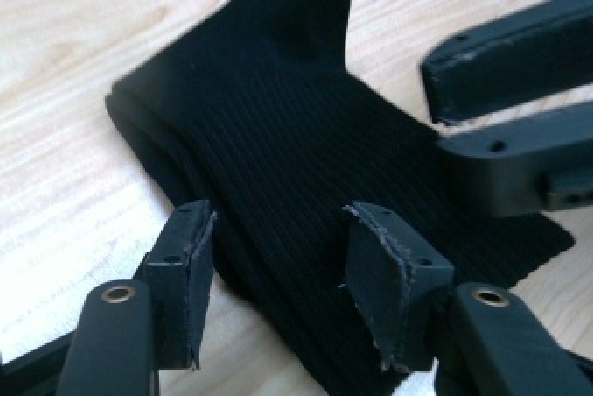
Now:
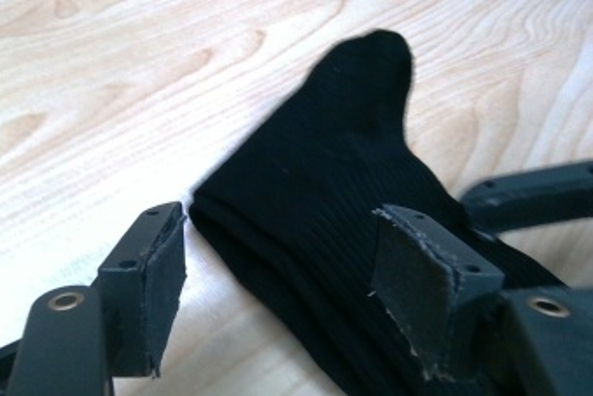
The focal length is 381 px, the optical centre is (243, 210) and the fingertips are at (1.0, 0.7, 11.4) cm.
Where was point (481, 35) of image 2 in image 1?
out of view
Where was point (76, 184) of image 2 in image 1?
[19, 140]
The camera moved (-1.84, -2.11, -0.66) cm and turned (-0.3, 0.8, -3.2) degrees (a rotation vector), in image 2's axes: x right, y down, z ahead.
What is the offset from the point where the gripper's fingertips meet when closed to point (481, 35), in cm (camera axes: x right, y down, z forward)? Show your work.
Same point in image 1: out of view, so can't triangulate
Depth by eye ≈ 23.2 cm
Right of the camera ≈ 14.7 cm
Down from the camera ≈ -10.8 cm
Offset = (right, down, depth) − fingertips = (14.7, -10.8, 23.2) − (1.0, 0.7, 11.4) = (13.7, -11.5, 11.8) cm
Is that point where the fingertips would close? no
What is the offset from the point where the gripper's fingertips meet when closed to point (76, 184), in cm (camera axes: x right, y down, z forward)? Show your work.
Same point in image 1: (19, 140)
Lens distortion: small
With the camera's turn undone = (19, 140) rotated by (0.3, -0.8, 3.2) degrees = (16, 125)
Shift in x = 16 − 76 = -60 px
Pixels from centre = 16 − 243 = -227 px
Depth = (focal length × move right − pixels from centre × move ahead) / shift = (381 × (-1.84) − (-227) × (-0.66)) / (-60) = (-701.04 − 149.82) / (-60) = -850.86 / (-60) = 14.2 cm
Right of the camera = (x − centre x) × depth / focal length = (76 − 243) × 14.2 / 381 = -6.2 cm
Down from the camera = (y − centre y) × depth / focal length = (184 − 210) × 14.2 / 381 = -1.0 cm
Offset = (right, down, depth) − fingertips = (-6.2, -1.0, 14.2) − (1.0, 0.7, 11.4) = (-7.2, -1.7, 2.8) cm
Is that point where the fingertips would close? no
